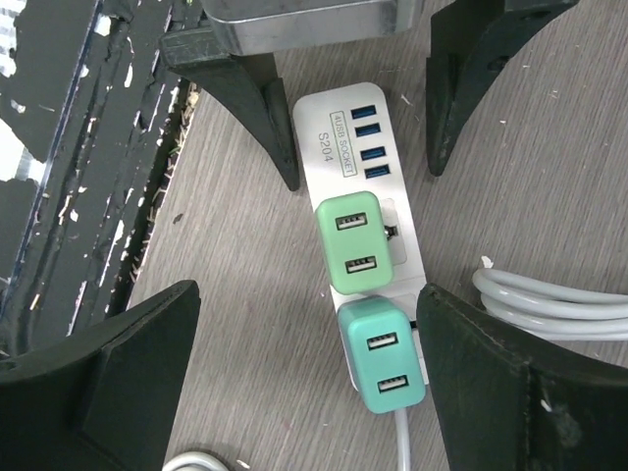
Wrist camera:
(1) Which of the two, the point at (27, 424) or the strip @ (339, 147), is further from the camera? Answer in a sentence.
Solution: Measured from the camera, the farther of the point at (27, 424) and the strip @ (339, 147) is the strip @ (339, 147).
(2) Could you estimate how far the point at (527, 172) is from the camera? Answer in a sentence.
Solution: The point at (527, 172) is at a depth of 9.6 inches.
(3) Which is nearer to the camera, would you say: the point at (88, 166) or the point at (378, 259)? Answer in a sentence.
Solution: Checking the point at (88, 166) against the point at (378, 259), the one with less depth is the point at (378, 259).
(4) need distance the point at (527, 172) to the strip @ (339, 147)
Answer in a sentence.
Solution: Measured in 3D, the distance from the point at (527, 172) to the strip @ (339, 147) is 4.5 inches.
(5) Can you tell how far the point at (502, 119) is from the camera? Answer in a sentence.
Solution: From where the picture was taken, the point at (502, 119) is about 9.6 inches away.
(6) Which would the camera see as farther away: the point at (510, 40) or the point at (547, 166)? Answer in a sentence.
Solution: When the point at (510, 40) and the point at (547, 166) are compared by camera distance, the farther is the point at (547, 166).
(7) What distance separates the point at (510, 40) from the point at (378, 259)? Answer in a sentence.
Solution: Going straight from the point at (510, 40) to the point at (378, 259) covers 3.6 inches.
